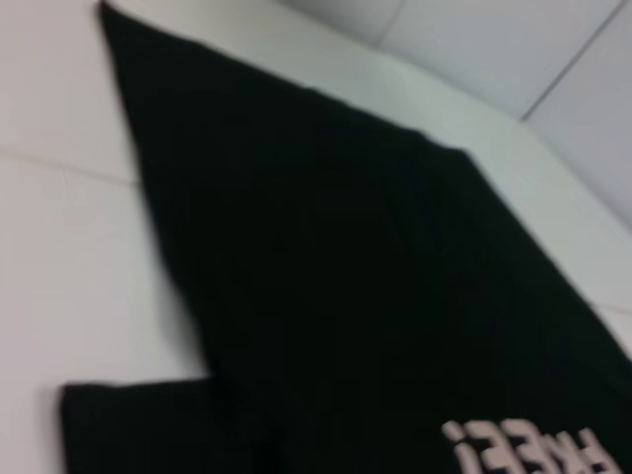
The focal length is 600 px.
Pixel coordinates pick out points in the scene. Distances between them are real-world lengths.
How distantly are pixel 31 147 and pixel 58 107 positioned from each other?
58 millimetres

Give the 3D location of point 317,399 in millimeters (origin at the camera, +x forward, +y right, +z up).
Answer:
(340, 5, -90)

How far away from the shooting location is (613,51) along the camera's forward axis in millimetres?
1161

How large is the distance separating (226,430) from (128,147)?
22.4cm

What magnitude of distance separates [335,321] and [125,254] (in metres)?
0.142

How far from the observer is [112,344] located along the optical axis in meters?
0.296

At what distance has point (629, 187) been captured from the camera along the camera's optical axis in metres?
1.107

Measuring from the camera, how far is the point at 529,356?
0.516 m

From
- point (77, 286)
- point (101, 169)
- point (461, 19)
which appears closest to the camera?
point (77, 286)

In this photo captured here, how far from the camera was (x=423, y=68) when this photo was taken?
45.09 inches

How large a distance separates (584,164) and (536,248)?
0.541 meters

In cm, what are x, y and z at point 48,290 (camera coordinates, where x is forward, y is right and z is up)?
(30.0, -12.9, -2.5)

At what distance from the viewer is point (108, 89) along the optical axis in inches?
18.51

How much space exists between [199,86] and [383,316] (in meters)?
0.279

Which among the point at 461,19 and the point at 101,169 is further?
the point at 461,19

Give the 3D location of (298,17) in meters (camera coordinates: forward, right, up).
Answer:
(0.948, -0.017, 0.350)

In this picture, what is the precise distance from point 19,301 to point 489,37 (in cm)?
106.0

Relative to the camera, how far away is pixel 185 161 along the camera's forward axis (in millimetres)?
448

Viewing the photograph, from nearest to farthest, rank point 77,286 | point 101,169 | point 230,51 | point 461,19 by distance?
point 77,286, point 101,169, point 230,51, point 461,19

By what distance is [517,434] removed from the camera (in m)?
0.423

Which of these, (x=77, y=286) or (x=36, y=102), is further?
(x=36, y=102)

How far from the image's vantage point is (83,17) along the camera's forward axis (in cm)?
54.1
